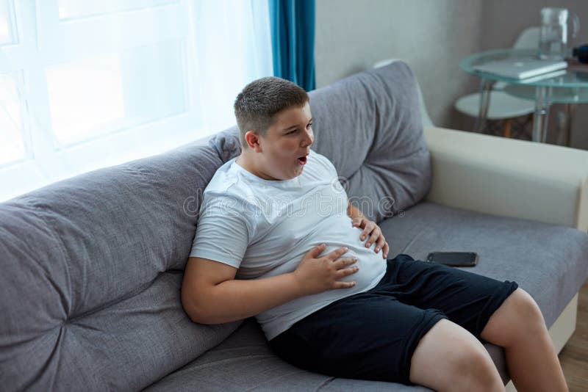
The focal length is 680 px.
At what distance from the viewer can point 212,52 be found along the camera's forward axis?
2379 mm

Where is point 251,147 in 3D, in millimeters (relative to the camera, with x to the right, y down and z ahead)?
(-108, -123, 1752)

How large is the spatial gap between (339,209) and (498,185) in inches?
32.5

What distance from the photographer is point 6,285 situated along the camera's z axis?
53.8 inches

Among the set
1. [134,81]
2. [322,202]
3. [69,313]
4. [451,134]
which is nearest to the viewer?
[69,313]

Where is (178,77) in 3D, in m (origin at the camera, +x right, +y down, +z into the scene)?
(-0.40, -0.41, 2.38)

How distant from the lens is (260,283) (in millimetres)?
1655

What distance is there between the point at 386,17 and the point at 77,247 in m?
2.12

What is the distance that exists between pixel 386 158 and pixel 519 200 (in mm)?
491

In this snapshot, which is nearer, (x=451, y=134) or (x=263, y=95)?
(x=263, y=95)

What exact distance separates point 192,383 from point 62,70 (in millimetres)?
1005

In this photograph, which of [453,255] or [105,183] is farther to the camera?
[453,255]

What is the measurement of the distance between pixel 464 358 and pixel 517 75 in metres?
1.68

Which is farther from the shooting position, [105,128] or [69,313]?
[105,128]

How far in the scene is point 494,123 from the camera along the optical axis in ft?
13.1

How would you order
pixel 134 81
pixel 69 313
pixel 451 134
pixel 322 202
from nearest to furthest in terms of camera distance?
pixel 69 313 → pixel 322 202 → pixel 134 81 → pixel 451 134

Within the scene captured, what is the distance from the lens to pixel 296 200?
180 centimetres

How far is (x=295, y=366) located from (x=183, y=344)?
0.29 m

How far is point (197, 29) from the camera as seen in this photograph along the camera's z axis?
7.58ft

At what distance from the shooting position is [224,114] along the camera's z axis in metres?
2.44

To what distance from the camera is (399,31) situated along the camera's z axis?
329 centimetres

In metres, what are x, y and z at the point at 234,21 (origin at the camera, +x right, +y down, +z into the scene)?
(-0.21, -0.61, 2.39)

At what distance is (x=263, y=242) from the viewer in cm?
174
